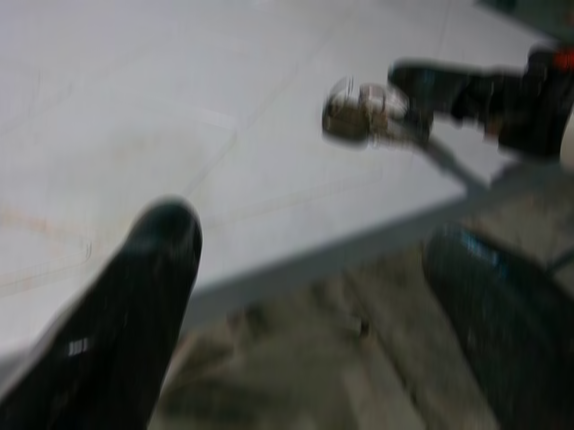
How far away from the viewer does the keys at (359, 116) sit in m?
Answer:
Roughly 0.254 m.
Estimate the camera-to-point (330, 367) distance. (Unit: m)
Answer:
Roughly 0.872 m.
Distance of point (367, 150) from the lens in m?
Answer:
Roughly 0.246 m.
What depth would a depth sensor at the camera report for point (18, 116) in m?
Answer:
Roughly 0.212 m.
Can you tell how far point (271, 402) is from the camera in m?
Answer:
Roughly 0.820 m.
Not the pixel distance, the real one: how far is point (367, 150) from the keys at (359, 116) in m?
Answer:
Roughly 0.027 m.
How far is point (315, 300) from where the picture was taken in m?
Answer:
Roughly 0.963 m.
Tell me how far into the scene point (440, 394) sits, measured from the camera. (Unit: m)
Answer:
Roughly 0.877 m.
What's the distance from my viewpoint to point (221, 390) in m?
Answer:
Roughly 0.822 m.
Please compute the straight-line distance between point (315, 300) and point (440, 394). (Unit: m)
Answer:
Roughly 0.374 m.
